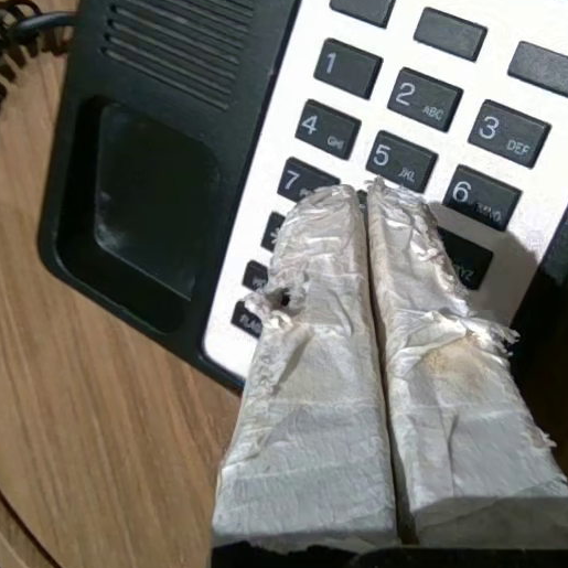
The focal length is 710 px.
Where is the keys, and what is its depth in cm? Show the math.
Position in the image: (429, 93)
Edges: (394, 87), (454, 111)
Size in the image = sqrt((454 - 394)**2 + (111 - 87)**2) = 65 px
Physical size ~ 1.4 cm
Depth = focal length * physical size / size in the image = 710 * 1.4 / 65 = 15.3 cm
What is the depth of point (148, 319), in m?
0.211
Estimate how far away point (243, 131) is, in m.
0.176
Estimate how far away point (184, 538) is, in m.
0.249
